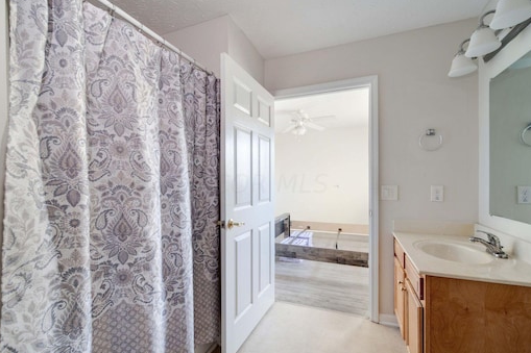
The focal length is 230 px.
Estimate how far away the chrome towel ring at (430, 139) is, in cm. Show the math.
Edges: (418, 140), (443, 140)
Actual span ≈ 19.3 cm
Span in pixels = 443 − 418 = 25 px
Distance = focal length × actual span ÷ span in pixels = 230 × 19.3 ÷ 25 = 177.6 cm
